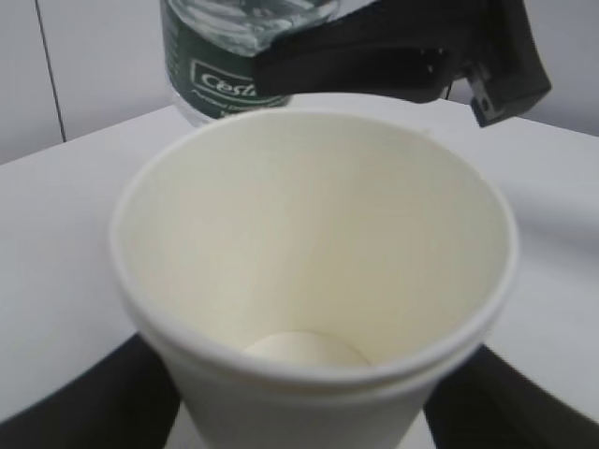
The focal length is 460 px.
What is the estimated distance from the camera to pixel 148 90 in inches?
19.80

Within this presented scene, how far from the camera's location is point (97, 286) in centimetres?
26.0

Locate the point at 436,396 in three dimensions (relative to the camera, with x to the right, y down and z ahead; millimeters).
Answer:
(31, 43, 106)

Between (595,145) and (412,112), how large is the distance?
0.688 ft

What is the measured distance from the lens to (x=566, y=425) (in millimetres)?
72

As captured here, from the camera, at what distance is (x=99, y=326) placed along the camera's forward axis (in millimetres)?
235

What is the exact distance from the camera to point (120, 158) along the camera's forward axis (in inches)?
15.87

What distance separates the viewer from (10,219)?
1.018 ft

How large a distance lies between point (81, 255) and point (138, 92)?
0.264 metres

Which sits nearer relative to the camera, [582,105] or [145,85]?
[145,85]

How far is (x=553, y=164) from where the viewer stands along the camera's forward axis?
474 mm

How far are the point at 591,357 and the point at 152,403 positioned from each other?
24.0cm

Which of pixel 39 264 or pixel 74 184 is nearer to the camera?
pixel 39 264

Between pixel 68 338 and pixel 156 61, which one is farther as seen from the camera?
pixel 156 61

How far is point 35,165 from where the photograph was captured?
0.379 metres

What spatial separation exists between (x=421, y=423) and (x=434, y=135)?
379 millimetres

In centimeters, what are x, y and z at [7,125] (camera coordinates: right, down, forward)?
(-24.4, -7.0, 38.8)
